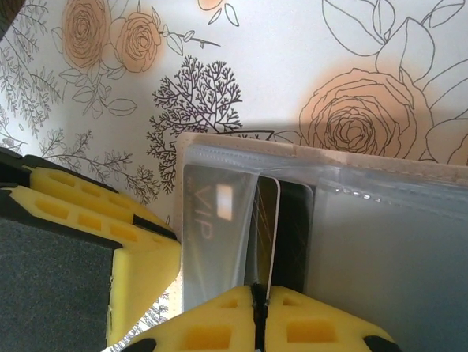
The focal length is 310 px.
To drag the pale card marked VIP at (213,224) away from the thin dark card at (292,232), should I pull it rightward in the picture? no
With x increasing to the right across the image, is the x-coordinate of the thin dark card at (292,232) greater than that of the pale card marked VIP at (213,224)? yes
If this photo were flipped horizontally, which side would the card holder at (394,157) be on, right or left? left
